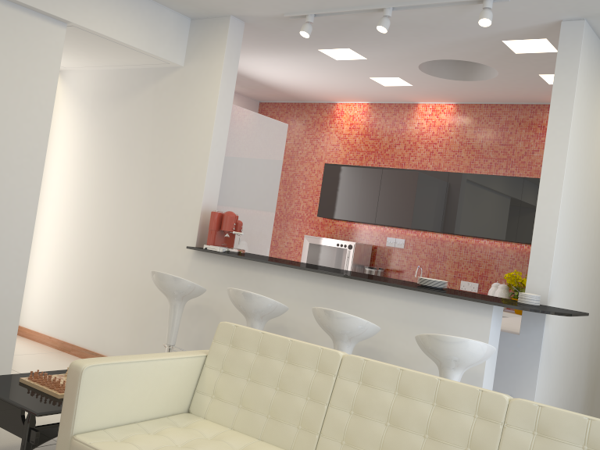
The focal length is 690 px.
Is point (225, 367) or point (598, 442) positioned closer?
point (598, 442)

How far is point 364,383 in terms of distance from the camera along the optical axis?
3.15 metres

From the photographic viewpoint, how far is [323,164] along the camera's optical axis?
29.1 feet

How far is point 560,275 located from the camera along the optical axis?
4913mm

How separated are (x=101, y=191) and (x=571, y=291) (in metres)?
4.21

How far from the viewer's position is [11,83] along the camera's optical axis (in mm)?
4851

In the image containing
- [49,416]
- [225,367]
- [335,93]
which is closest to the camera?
[225,367]

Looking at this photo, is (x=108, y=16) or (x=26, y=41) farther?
(x=108, y=16)

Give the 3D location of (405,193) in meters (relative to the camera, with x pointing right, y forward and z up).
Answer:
(1.18, 7.78, 0.36)

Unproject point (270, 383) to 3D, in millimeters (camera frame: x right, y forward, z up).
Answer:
(-144, 3394, -775)

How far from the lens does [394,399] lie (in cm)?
304

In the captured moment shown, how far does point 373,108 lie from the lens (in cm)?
853

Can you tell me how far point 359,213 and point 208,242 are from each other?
2889 millimetres

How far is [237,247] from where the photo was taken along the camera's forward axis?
6483 millimetres

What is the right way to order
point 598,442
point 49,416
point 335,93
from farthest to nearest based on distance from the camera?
point 335,93
point 49,416
point 598,442

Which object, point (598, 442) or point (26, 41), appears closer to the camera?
point (598, 442)

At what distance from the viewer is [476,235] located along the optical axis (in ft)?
23.8

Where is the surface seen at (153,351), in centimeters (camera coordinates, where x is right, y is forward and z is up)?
(-126, 593, -109)

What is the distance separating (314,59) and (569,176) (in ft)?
9.81

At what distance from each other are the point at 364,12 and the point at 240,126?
1672mm

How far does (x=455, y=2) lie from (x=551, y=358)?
2585mm

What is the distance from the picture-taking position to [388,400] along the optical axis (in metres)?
3.05

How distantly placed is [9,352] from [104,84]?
9.21 ft
